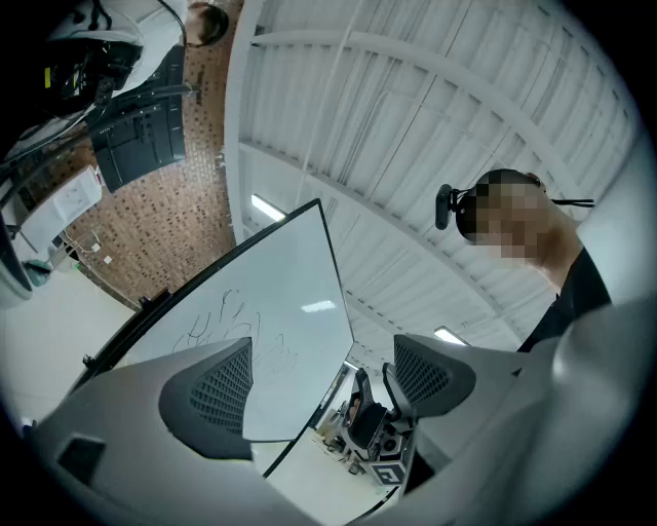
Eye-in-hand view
I want to know how far the spot at pixel (281, 190) is from the camera. Round it. Answer in a sentence.
The camera sees the spot at pixel (281, 190) at a depth of 2.2 m.
Which is closer to the camera if you compare the spot at pixel (191, 199) and the spot at pixel (345, 138)? Answer in a sentence.
In the comparison between the spot at pixel (191, 199) and the spot at pixel (345, 138), the closer to the camera is the spot at pixel (345, 138).
the spot at pixel (243, 229) or the spot at pixel (339, 124) nearer to camera
Answer in a sentence.
Weighing the spot at pixel (243, 229) against the spot at pixel (339, 124) for camera distance, the nearer is the spot at pixel (339, 124).
Compare the depth of the spot at pixel (248, 298) and the spot at pixel (340, 395). Which is farther? Answer in a sentence.
Of the spot at pixel (248, 298) and the spot at pixel (340, 395), the camera is farther from the spot at pixel (340, 395).
